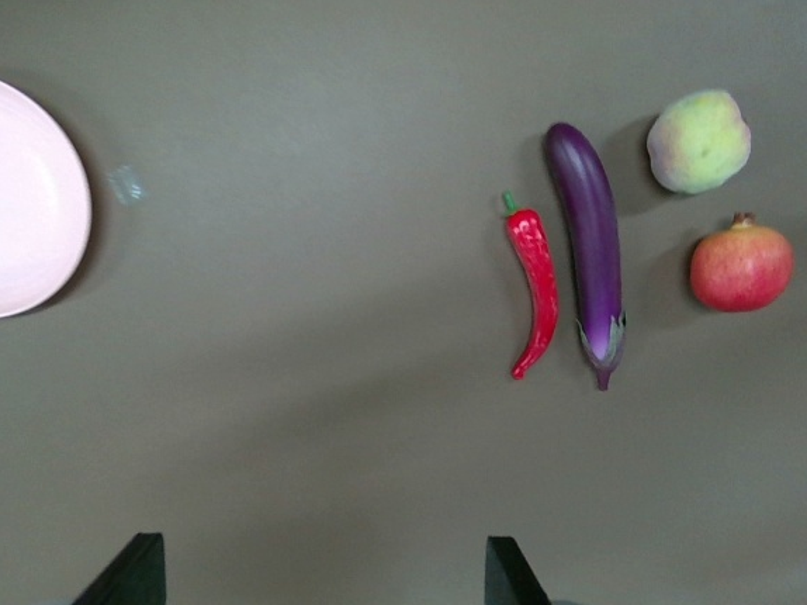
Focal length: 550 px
Would shoving the eggplant rightward bring it closer to the middle of the picture?
A) no
B) yes
A)
Splitting the photo down the middle, which half would be wrong to throw away if the eggplant is needed, right or left?
A) left
B) right
B)
In a 180-degree rotated copy of this photo, is the gripper to the left of the red chili located at [523, 225]?
A) no
B) yes
A)
